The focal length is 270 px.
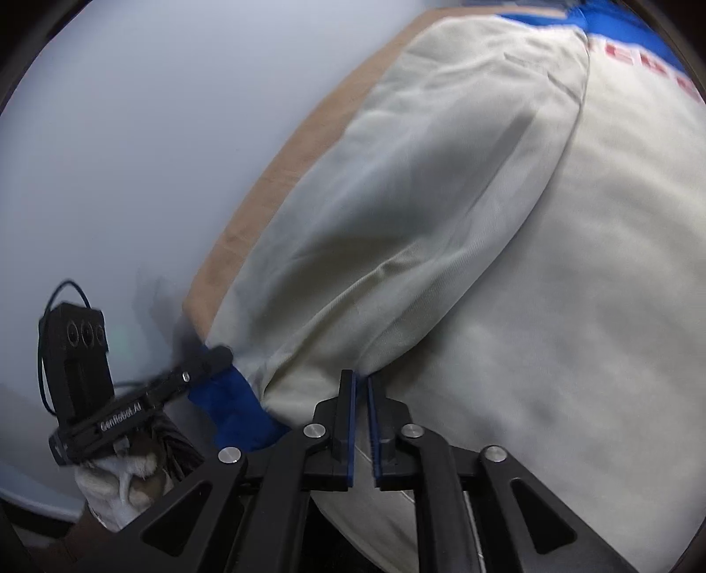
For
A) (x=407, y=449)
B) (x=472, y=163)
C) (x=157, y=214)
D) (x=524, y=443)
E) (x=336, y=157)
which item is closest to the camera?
(x=407, y=449)

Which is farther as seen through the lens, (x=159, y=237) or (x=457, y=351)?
(x=159, y=237)

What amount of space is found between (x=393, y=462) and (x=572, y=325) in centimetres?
11.7

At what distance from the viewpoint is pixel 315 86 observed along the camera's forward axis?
0.970ft

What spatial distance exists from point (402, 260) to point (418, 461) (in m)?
0.104

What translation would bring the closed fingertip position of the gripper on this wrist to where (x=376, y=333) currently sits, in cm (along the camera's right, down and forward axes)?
(1.1, -2.1, 0.6)

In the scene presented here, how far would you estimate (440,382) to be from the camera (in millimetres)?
139

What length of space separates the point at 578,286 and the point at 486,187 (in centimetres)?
8.0

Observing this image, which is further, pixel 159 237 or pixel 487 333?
pixel 159 237

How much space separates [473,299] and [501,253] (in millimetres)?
33

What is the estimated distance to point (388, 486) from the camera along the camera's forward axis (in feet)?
0.216

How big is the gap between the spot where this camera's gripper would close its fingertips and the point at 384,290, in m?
0.046

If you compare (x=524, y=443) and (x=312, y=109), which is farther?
(x=312, y=109)

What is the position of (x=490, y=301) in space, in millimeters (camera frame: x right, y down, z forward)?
(78, 0, 138)

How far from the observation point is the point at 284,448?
73 millimetres

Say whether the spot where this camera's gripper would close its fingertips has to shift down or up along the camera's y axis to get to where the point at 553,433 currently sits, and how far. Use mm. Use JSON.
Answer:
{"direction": "down", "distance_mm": 28}

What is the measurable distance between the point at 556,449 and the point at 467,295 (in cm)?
10.0

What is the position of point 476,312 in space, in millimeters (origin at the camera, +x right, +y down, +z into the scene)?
(70, 6, 141)

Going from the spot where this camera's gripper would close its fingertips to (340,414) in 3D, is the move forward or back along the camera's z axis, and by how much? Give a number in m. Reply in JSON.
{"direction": "back", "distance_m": 0.039}

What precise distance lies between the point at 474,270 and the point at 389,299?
4.9cm

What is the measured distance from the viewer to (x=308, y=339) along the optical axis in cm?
15.0

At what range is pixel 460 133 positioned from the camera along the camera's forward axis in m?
0.132

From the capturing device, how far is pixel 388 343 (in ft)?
0.439

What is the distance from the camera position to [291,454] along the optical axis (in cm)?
7.0

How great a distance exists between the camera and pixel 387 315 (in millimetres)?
134

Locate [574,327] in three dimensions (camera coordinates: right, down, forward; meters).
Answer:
(0.118, 0.013, 0.107)

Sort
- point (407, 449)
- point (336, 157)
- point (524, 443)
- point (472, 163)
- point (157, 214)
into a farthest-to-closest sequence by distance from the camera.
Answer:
1. point (157, 214)
2. point (336, 157)
3. point (472, 163)
4. point (524, 443)
5. point (407, 449)
